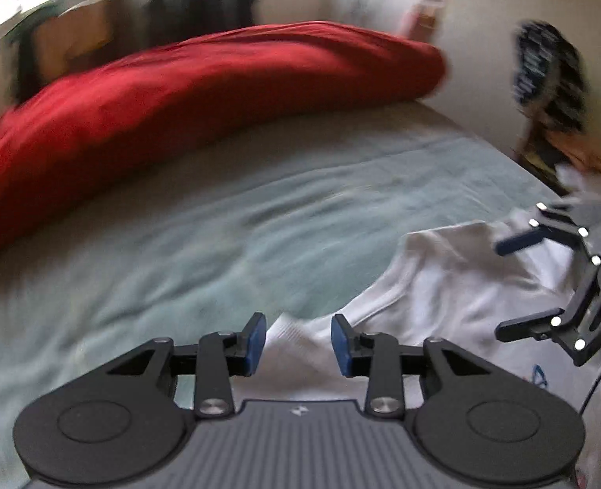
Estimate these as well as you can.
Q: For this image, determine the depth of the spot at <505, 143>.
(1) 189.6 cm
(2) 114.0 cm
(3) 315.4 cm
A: 2
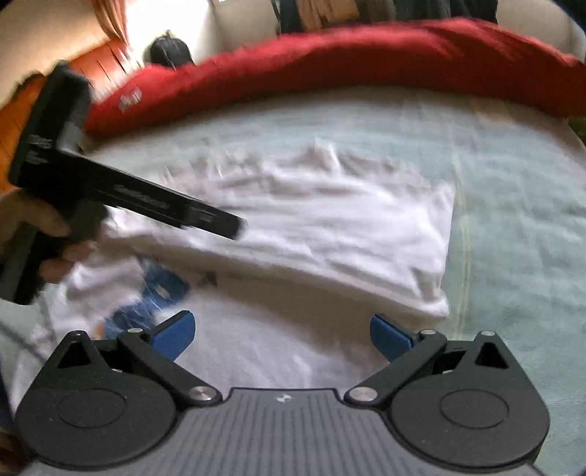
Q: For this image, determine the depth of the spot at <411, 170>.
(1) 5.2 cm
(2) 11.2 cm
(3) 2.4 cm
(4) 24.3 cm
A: 4
